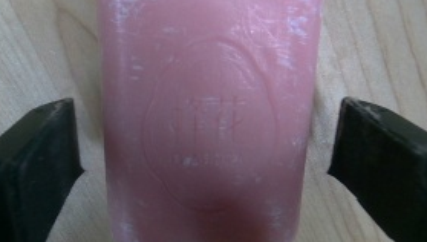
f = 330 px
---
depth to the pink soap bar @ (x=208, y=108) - 0.077 metres.
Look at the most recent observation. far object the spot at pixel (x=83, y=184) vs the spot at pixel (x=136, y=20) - The spot at pixel (x=83, y=184).
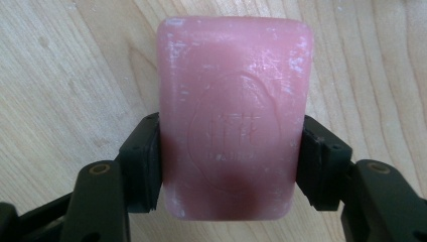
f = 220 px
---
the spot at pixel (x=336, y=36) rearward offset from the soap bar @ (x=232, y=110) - 0.028 metres.
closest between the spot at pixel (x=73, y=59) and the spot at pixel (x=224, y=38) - The spot at pixel (x=224, y=38).
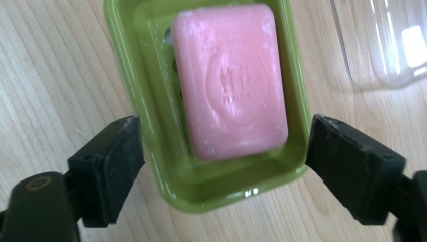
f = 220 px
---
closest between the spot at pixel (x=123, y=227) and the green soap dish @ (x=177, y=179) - The green soap dish @ (x=177, y=179).
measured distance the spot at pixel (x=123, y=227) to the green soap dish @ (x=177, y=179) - 0.061 metres.
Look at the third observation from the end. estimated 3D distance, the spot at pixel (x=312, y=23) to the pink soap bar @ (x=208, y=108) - 0.029 metres.
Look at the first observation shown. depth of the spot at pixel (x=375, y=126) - 0.079 metres.
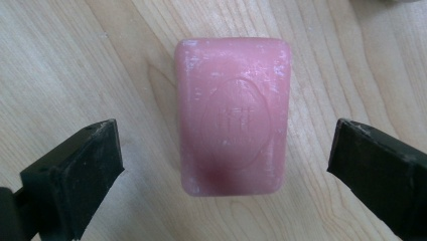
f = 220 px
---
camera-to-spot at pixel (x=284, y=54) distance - 0.094 metres.
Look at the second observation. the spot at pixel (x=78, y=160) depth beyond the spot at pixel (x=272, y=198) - 0.030 metres.
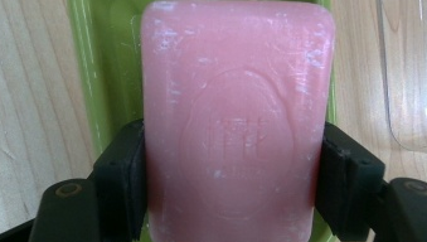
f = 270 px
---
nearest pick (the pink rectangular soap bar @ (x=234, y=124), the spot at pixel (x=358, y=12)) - The pink rectangular soap bar @ (x=234, y=124).
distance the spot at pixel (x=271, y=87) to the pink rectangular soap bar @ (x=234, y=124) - 0.012 metres.
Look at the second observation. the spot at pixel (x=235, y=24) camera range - 0.061 metres.
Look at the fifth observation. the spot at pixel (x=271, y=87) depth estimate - 0.066 metres.
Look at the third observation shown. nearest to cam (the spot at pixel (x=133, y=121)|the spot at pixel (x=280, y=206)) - The spot at pixel (x=133, y=121).
